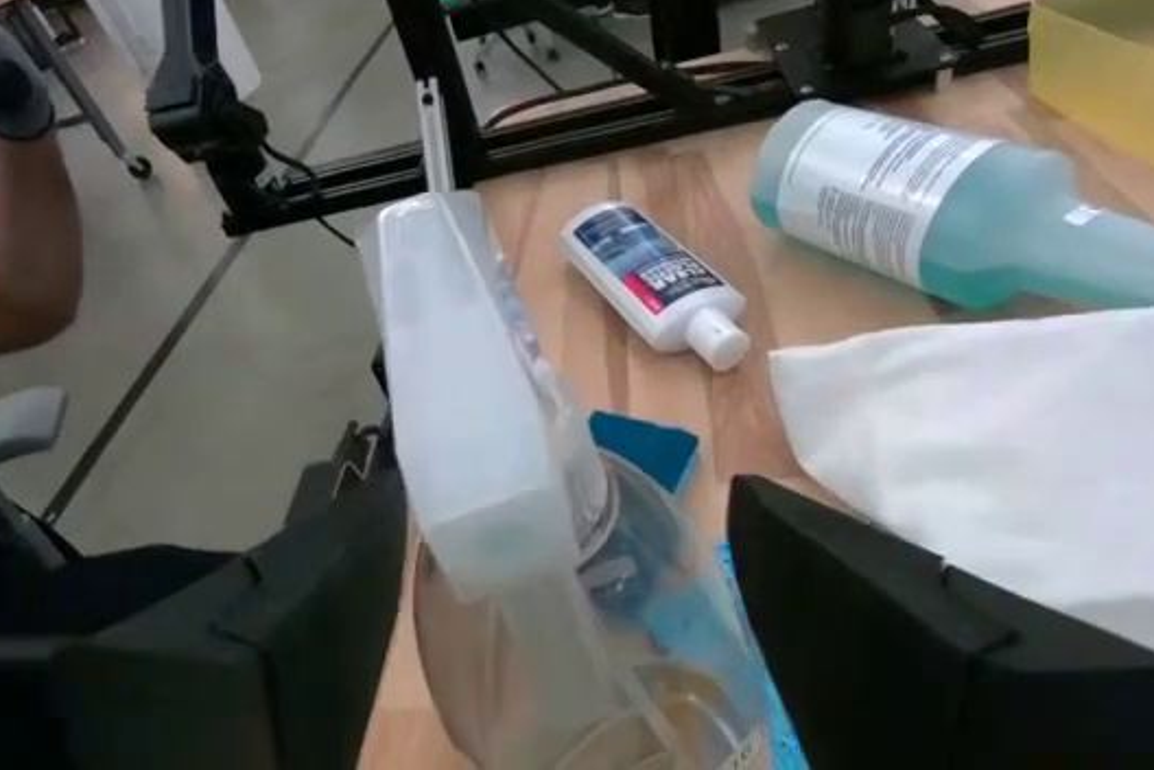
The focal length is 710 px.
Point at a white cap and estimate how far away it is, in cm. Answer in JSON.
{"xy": [717, 340], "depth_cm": 40.8}
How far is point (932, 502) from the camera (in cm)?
29.3
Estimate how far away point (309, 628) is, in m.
0.07
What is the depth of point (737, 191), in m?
0.56
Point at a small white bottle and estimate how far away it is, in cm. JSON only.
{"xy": [680, 307], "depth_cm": 42.6}
